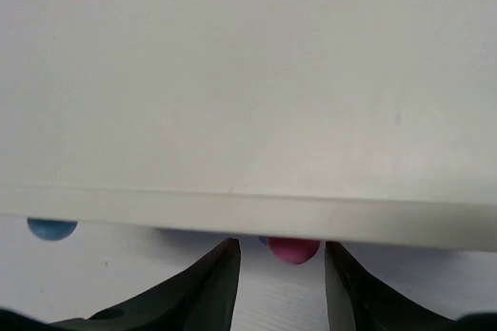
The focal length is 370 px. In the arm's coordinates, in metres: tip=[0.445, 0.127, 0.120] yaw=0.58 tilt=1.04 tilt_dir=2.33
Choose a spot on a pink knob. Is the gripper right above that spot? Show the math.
Pink knob: at (293, 249)
Going straight down, the gripper lands at: (281, 248)
Offset right in the image ≈ 0.011 m
Offset up in the image ≈ 0.000 m
Image right, in the arm's axes = (cos(yaw), sin(yaw)) = (cos(0.58), sin(0.58)) = (0.836, 0.548)
Image up, in the arm's axes = (-sin(yaw), cos(yaw)) = (-0.548, 0.836)
Move = offset right · image right + offset up · image up = 0.011 · (0.836, 0.548) + 0.000 · (-0.548, 0.836) = (0.009, 0.006) m
Target = tip + move = (0.445, 0.127) + (0.009, 0.006) = (0.454, 0.133) m
Length of the move = √(0.009² + 0.006²) = 0.011 m
Lined up (within 0.02 m)? 0.011 < 0.02, so yes
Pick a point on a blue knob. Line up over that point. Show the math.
Blue knob: at (51, 228)
Going straight down, the gripper lands at: (281, 248)
Offset right in the image ≈ -0.104 m
Offset up in the image ≈ 0.008 m
Image right, in the arm's axes = (cos(yaw), sin(yaw)) = (cos(0.58), sin(0.58)) = (0.836, 0.548)
Image up, in the arm's axes = (-sin(yaw), cos(yaw)) = (-0.548, 0.836)
Move = offset right · image right + offset up · image up = -0.104 · (0.836, 0.548) + 0.008 · (-0.548, 0.836) = (-0.091, -0.050) m
Target = tip + move = (0.445, 0.127) + (-0.091, -0.050) = (0.354, 0.077) m
Length of the move = √((-0.091)² + (-0.050)²) = 0.104 m
Already lined up (within 0.02 m)? 0.104 ≥ 0.02, so no
